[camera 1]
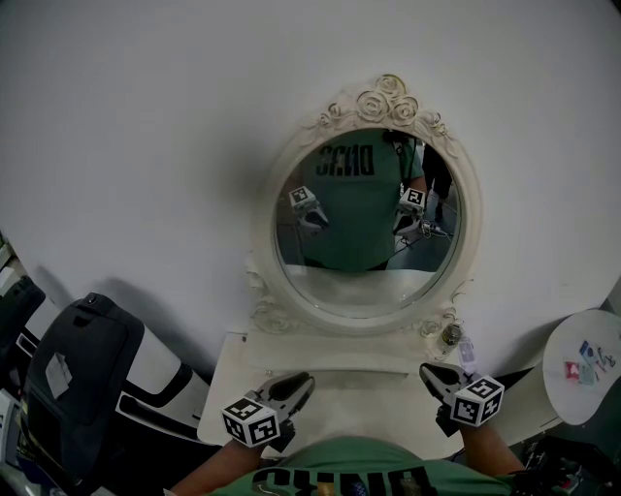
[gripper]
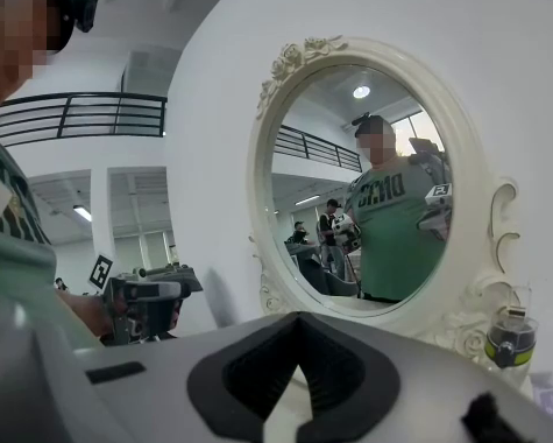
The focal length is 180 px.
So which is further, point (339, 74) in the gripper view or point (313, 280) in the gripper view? Point (313, 280) in the gripper view
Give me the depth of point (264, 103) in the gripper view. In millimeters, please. 437mm
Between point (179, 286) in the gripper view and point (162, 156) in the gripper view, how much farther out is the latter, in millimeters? 1973mm
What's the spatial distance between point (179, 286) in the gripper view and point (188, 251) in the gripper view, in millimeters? 1375mm
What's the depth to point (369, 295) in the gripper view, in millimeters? 316mm
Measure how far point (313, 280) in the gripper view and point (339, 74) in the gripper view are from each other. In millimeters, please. 492mm
